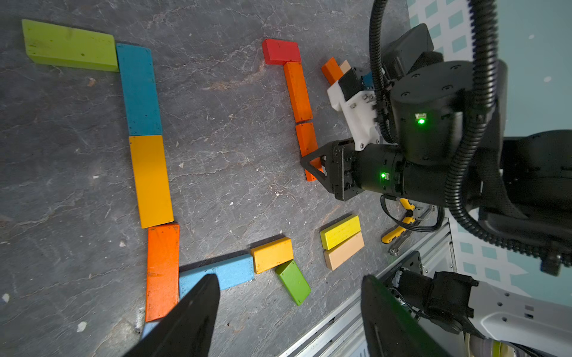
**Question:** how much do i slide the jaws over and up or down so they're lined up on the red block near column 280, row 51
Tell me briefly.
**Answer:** 0.01 m left and 0.11 m up, roughly.

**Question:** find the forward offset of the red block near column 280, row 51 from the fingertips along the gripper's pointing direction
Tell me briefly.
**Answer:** Approx. 0.29 m.

